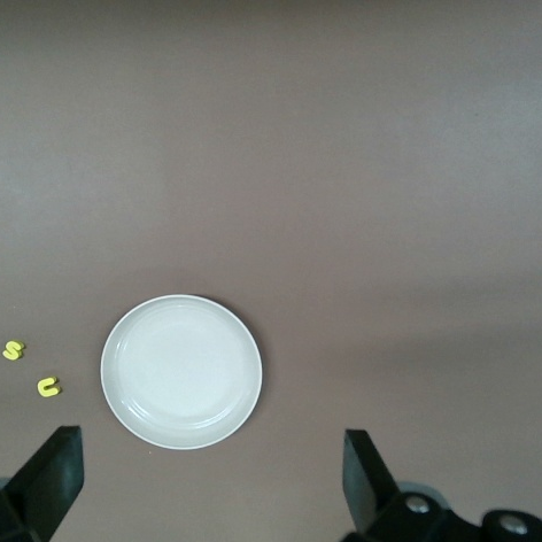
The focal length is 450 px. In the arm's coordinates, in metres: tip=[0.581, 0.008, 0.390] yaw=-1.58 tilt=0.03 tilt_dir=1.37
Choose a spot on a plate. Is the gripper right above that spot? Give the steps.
Plate: pixel (180, 362)
Where the gripper would land: (243, 291)
Error right in the image ≈ -0.080 m
Error up in the image ≈ -0.090 m
Image right, in the arm's axes = (cos(yaw), sin(yaw)) = (cos(-1.58), sin(-1.58)) = (-0.009, -1.000)
Image up, in the arm's axes = (-sin(yaw), cos(yaw)) = (1.000, -0.009)
Move = error right × image right + error up × image up = -0.080 × (-0.009, -1.000) + (-0.090) × (1.000, -0.009) = (-0.089, 0.081) m
Target = tip + move = (0.581, 0.008) + (-0.089, 0.081) = (0.492, 0.089) m
Length of the move = √((-0.089)² + 0.081²) = 0.120 m
Lined up (within 0.02 m)? 0.120 ≥ 0.02, so no
